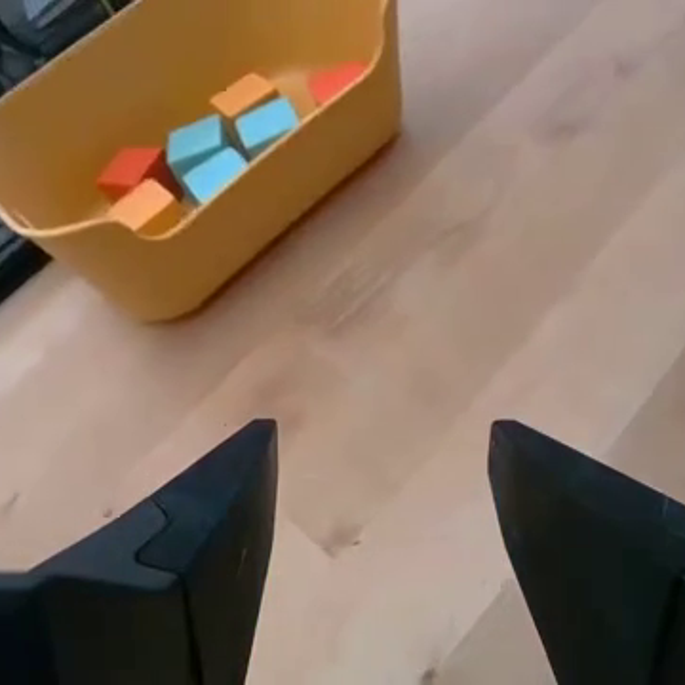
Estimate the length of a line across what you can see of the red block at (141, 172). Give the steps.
True span ≈ 3.9 cm
Edge pixels: (99, 176), (169, 170)
Apparent span = √((169 − 99)² + (176 − 170)²) = 70 px
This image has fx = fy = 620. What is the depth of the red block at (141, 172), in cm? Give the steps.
Depth = focal length × true span ÷ apparent span = 620 × 3.9 ÷ 70 = 34.5 cm
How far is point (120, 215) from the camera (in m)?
0.304
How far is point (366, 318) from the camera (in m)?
0.264
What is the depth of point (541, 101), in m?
0.308
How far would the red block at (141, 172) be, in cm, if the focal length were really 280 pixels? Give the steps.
Depth = focal length × true span ÷ apparent span = 280 × 3.9 ÷ 70 = 15.6 cm
